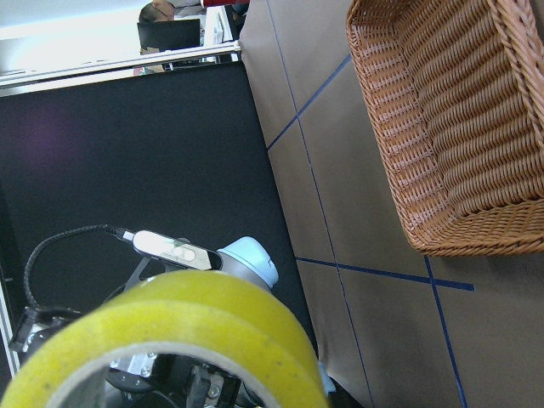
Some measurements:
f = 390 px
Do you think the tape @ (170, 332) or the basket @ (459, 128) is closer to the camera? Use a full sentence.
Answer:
In this photo, of the tape @ (170, 332) and the basket @ (459, 128), the one closer to the camera is the tape.
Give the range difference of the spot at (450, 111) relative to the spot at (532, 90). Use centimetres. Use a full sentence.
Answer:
The additional distance from the camera to the spot at (450, 111), beyond the spot at (532, 90), is 16.8 cm.
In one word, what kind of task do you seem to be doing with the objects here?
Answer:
Manipulation
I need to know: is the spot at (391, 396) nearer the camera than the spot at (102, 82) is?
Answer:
Yes
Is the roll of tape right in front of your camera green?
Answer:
No, it's yellow.
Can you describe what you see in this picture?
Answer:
A yellow roll of tape is close to the camera above a table marked with blue lines, with a brown wicker basket to the right and a robot arm and a dark panel to the left.
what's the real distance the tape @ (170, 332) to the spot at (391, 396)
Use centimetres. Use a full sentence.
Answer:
The spot at (391, 396) lies at a distance from the tape @ (170, 332) of about 91.6 cm.
